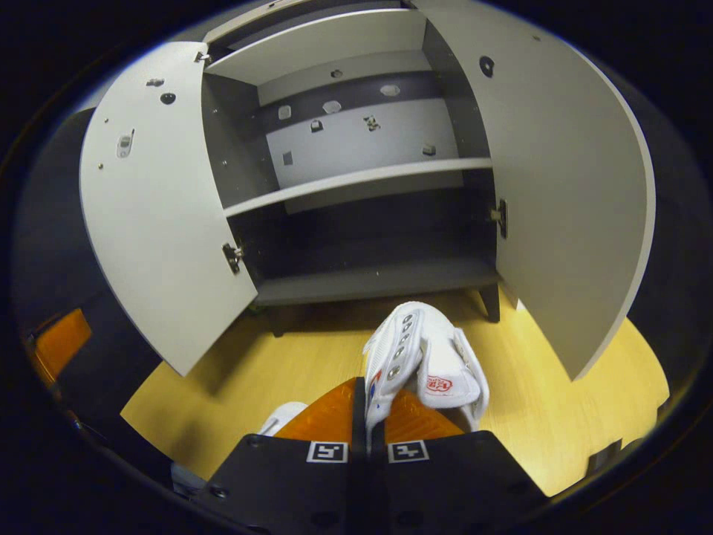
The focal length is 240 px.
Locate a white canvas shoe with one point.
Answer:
(424, 357)

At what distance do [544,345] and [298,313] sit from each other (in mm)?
547

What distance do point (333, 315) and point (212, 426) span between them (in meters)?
0.392

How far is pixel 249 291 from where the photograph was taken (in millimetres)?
427

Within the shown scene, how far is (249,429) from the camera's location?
0.275 meters

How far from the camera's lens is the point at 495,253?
1.175 feet

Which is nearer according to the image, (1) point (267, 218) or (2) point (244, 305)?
(2) point (244, 305)

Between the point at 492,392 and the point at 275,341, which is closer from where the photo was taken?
the point at 492,392

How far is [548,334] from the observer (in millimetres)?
184

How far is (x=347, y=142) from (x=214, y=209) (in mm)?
388

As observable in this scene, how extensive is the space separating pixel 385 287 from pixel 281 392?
27.8 cm

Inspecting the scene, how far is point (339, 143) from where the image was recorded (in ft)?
1.787

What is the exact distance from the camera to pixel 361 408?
100 mm

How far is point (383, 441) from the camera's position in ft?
0.229

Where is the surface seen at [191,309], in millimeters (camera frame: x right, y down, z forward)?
(-245, 68, 285)

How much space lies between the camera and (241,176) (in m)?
0.454

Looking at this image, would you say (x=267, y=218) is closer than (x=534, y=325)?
No

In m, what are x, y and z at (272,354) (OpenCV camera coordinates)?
(-0.180, 0.208, 0.449)
